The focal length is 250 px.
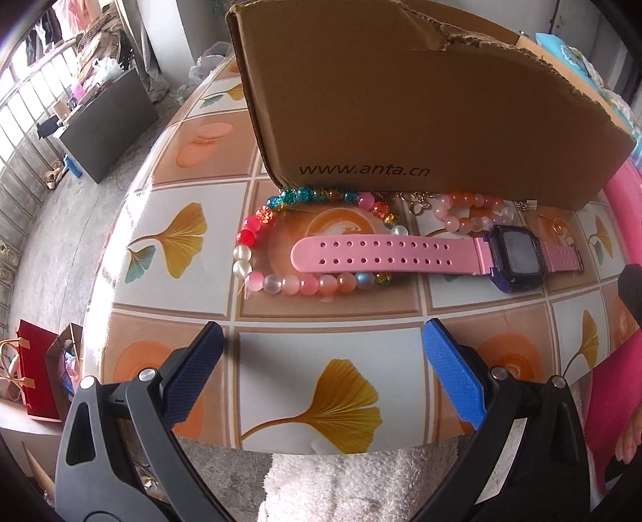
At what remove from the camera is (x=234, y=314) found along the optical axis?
0.12 meters

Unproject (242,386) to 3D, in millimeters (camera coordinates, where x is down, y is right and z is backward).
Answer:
(65, -40, -105)

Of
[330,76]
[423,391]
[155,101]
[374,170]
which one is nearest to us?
[330,76]

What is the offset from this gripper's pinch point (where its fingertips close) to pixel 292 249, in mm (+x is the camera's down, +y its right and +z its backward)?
(-38, -17, -7)

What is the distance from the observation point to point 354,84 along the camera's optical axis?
84mm

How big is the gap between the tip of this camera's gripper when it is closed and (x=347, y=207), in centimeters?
6.9

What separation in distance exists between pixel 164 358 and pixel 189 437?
0.05 m

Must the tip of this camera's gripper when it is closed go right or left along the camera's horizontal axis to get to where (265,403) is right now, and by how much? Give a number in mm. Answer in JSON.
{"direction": "left", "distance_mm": 28}

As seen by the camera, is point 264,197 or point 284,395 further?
point 264,197

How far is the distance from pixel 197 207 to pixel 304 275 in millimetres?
92

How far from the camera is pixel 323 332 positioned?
0.383ft

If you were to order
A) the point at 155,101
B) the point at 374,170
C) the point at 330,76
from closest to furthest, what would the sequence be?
1. the point at 330,76
2. the point at 374,170
3. the point at 155,101

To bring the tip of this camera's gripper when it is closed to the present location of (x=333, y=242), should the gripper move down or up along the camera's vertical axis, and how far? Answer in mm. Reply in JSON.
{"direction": "up", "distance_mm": 41}

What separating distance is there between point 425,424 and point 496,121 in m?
0.16

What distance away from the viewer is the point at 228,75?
0.831 feet

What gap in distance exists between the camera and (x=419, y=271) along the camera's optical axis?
118 millimetres

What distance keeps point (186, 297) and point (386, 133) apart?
0.456 feet

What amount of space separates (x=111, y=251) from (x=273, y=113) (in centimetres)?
16.0

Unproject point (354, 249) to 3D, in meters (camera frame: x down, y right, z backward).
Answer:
(-0.003, 0.016, -0.125)

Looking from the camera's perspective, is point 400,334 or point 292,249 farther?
point 292,249

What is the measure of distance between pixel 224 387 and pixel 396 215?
13.2cm

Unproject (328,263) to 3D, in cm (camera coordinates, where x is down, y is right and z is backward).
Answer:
(0.4, 0.3, -12.3)

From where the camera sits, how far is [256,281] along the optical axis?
0.410 ft

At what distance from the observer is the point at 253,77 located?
80 mm

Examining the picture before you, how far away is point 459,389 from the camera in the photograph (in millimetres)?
69

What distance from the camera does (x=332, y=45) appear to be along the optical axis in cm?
6.7

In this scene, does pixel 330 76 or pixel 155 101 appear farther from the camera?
pixel 155 101
